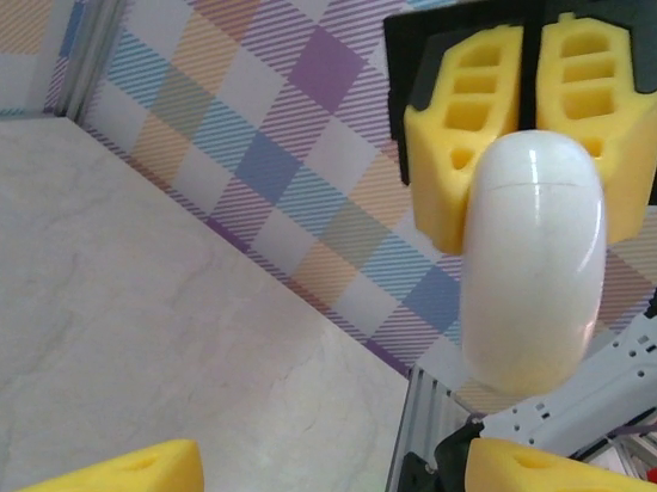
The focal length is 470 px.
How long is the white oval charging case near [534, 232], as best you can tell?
51mm
